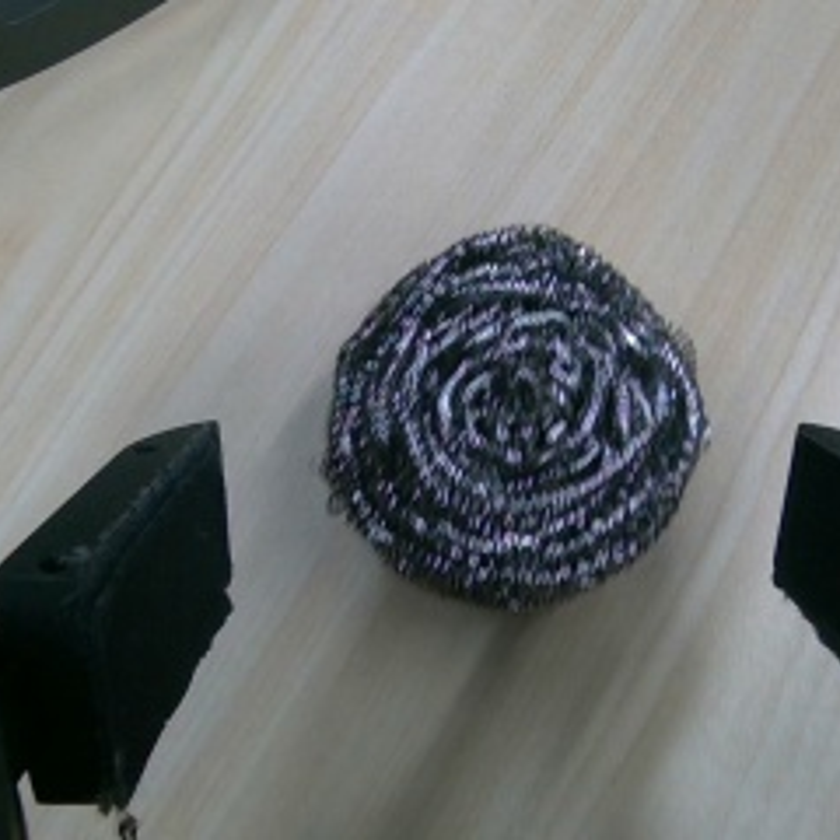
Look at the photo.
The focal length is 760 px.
Prompt: What's the camera depth reading for the steel-wool scourer (centimetres)?
Response: about 10.8 cm

Prompt: Please work out how wide the steel-wool scourer is. [centimetres]
Response: about 5.6 cm

